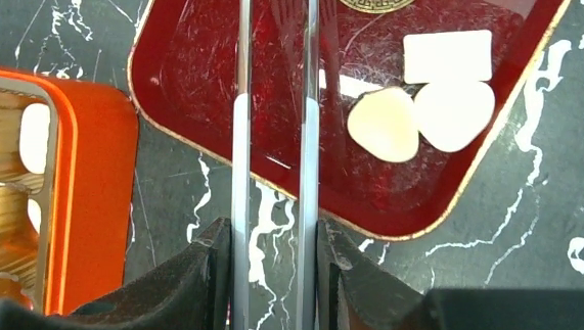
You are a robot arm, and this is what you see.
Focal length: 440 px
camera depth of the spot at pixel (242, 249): 5.3 in
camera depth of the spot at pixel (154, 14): 8.4 in
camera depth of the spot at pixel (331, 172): 8.7 in
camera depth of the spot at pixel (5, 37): 9.8 in
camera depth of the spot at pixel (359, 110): 7.9 in
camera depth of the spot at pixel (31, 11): 9.6 in
